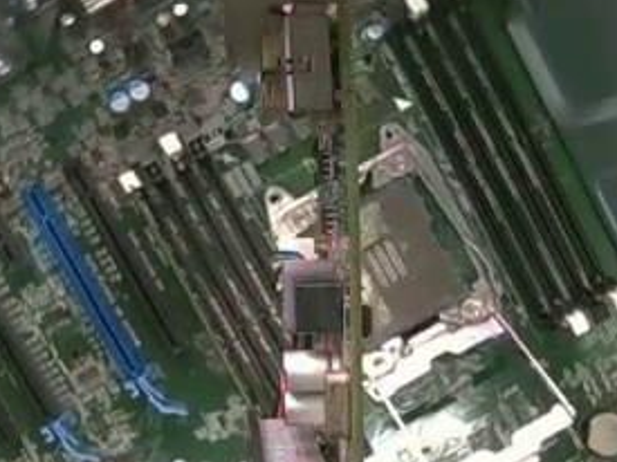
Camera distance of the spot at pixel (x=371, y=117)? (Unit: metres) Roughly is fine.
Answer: The range from the camera to the spot at pixel (x=371, y=117) is 0.38 metres.
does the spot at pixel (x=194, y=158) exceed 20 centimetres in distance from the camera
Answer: Yes.
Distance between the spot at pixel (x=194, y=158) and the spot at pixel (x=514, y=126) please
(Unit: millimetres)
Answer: The actual distance between the spot at pixel (x=194, y=158) and the spot at pixel (x=514, y=126) is close to 135 millimetres.
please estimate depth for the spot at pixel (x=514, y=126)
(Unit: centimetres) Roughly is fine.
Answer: From where the picture was taken, the spot at pixel (x=514, y=126) is about 38 centimetres away.
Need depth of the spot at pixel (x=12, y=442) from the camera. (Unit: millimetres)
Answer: The z-distance from the camera to the spot at pixel (x=12, y=442) is 364 millimetres.
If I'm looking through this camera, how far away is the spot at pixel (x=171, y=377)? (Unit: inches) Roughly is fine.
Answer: From the viewpoint of this photo, the spot at pixel (x=171, y=377) is 15 inches away.
